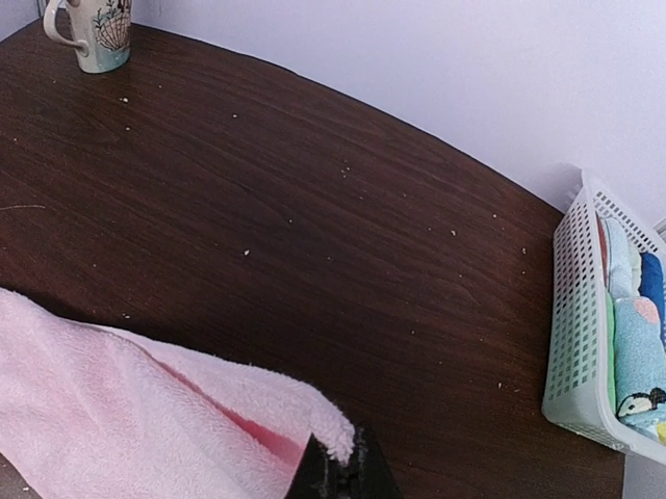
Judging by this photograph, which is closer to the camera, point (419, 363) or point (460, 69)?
point (419, 363)

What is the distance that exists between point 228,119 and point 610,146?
1.642ft

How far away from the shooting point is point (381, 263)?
328 mm

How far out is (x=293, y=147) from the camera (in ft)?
1.221

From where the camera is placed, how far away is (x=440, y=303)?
1.069ft

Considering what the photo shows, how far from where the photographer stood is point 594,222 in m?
0.309

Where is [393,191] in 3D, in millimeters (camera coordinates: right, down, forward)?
(61, -61, 383)

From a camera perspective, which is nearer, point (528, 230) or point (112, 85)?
point (112, 85)

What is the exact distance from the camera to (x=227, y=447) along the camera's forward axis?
0.178m

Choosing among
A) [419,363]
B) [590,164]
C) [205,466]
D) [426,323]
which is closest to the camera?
[205,466]

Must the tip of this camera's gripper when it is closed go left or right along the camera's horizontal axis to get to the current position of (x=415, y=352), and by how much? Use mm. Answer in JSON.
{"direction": "right", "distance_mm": 65}

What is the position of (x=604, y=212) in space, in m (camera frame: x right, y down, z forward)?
(0.376, -0.049, 0.400)

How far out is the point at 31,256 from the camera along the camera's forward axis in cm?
22.1

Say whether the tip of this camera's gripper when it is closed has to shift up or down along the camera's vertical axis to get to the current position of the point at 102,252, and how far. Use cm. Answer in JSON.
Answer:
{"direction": "up", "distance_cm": 5.0}

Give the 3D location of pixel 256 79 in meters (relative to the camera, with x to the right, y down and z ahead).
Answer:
(-0.107, -0.221, 0.421)

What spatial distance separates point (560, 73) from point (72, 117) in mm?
577

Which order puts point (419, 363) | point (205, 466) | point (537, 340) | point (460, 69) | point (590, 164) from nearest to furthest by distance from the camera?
point (205, 466)
point (419, 363)
point (537, 340)
point (460, 69)
point (590, 164)

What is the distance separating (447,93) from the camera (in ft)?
1.359

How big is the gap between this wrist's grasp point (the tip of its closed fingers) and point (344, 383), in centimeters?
17.4

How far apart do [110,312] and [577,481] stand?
0.477m

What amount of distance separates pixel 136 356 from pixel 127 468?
0.077 meters

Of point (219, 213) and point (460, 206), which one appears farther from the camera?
point (460, 206)

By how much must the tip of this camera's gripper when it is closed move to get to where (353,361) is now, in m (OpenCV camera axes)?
(0.010, 0.036, 0.179)

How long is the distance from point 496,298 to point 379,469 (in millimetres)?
328

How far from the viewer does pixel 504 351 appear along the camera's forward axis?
319 mm

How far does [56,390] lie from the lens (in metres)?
0.177

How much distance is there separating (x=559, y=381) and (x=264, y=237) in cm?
31.1
